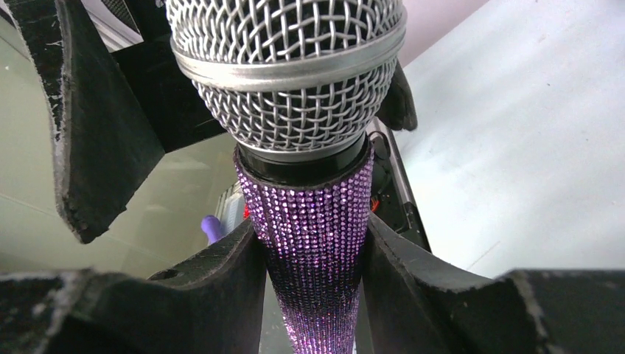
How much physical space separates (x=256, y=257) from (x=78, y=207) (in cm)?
5.3

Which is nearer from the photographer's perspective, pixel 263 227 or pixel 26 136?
pixel 263 227

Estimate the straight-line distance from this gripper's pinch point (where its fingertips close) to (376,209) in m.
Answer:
0.330

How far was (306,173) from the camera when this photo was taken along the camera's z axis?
0.077 m

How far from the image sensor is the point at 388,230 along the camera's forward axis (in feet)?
0.368

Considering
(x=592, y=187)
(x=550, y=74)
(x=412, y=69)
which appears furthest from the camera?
(x=412, y=69)

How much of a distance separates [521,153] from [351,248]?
0.348m

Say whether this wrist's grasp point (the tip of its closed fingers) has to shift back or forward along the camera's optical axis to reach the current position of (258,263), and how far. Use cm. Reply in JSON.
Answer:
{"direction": "back", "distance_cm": 3.8}

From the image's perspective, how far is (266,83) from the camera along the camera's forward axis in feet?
0.190

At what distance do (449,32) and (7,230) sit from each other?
4.335ft

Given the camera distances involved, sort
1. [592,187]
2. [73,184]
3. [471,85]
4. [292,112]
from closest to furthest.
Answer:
1. [292,112]
2. [73,184]
3. [592,187]
4. [471,85]

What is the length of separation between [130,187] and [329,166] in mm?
79

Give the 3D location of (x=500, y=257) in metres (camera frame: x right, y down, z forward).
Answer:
(0.190, 0.080, 0.321)

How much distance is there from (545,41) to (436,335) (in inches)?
19.78

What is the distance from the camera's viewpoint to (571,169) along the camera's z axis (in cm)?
31.4

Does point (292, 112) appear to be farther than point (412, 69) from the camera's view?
No

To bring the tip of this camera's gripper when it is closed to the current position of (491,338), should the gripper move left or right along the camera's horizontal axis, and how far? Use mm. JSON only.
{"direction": "right", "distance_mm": 25}

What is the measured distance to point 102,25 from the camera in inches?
23.65

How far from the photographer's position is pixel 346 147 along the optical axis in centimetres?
7.7

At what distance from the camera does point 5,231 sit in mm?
960

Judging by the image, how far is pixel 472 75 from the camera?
0.482m

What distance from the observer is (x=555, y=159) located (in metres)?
0.331

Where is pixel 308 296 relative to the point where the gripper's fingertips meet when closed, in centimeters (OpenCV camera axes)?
(-0.2, 2.6, -3.5)

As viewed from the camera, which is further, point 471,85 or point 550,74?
point 471,85

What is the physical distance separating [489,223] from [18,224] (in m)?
1.282

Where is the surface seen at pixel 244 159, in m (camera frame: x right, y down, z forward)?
(-0.018, -0.005, 0.083)

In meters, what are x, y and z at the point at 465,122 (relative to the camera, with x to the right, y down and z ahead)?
(0.211, -0.078, 0.444)
